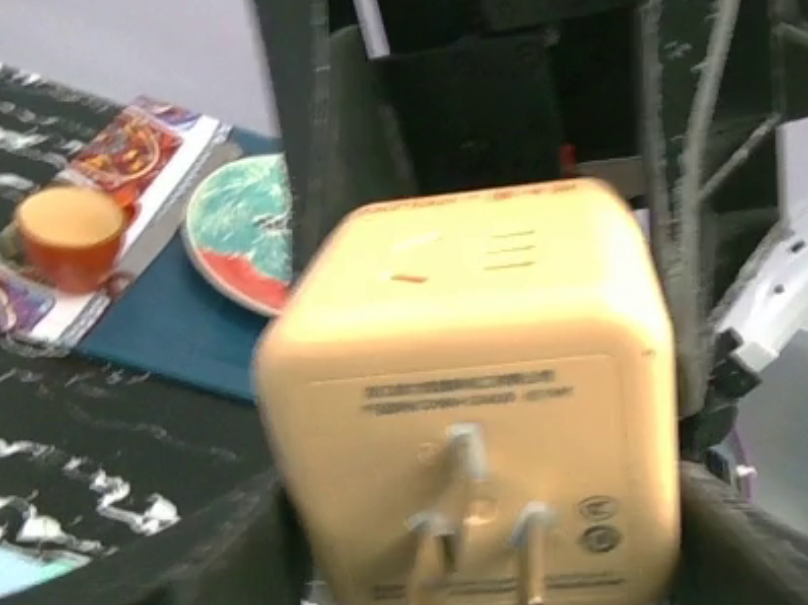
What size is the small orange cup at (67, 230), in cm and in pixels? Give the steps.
Real span ≈ 6.9 cm
Endpoints: (50, 283), (82, 187)
Span in the image = √((82 - 50)² + (283 - 187)²) = 101 px
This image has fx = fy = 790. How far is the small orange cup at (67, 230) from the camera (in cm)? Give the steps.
Distance from the camera = focal length × real span / span in the image = 790 × 6.9 / 101 = 54.0 cm
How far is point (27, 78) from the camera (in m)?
0.70
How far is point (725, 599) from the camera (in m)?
0.11
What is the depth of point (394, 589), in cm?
12.3
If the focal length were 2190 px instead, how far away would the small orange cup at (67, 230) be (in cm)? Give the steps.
Distance from the camera = focal length × real span / span in the image = 2190 × 6.9 / 101 = 149.6 cm
